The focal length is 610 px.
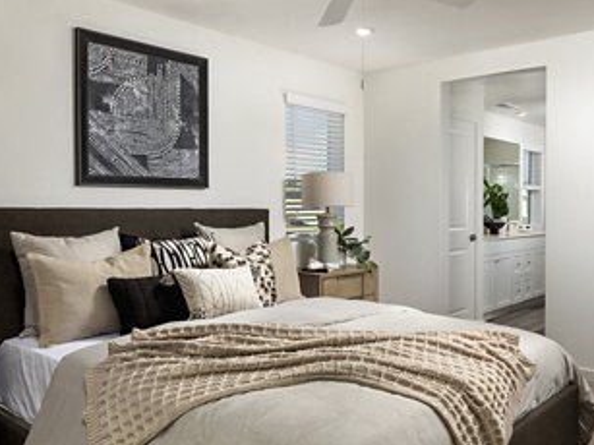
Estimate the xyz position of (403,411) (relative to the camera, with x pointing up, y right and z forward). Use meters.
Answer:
(-0.58, 0.33, 1.83)

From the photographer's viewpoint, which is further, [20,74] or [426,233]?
[426,233]

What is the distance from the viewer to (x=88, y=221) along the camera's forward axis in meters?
3.61

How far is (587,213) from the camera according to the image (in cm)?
418

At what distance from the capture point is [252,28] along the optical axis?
14.0 ft

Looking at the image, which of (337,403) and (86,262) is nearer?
(337,403)

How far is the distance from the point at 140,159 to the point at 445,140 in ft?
8.55

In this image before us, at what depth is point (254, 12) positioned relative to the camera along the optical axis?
3923mm

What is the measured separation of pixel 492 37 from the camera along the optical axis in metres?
4.36

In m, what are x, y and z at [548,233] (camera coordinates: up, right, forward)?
(-0.08, 1.88, 4.38)

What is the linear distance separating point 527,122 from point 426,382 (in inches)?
272

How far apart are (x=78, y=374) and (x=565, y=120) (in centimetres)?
361

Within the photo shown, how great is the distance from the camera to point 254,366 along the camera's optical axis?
2.14 metres

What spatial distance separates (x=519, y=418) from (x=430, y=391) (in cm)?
67

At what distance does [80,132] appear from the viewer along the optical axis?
3.65 metres

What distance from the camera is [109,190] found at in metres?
3.81

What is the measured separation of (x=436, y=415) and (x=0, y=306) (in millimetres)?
2384

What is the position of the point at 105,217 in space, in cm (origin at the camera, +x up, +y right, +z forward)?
(2, -111, 369)

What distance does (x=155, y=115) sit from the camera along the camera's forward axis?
3984 millimetres

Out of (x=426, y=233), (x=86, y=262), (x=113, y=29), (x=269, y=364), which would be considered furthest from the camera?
(x=426, y=233)

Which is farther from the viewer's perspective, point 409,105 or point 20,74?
point 409,105

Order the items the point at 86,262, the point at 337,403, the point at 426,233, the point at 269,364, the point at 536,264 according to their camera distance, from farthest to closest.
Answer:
1. the point at 536,264
2. the point at 426,233
3. the point at 86,262
4. the point at 269,364
5. the point at 337,403

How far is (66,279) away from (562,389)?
239 cm
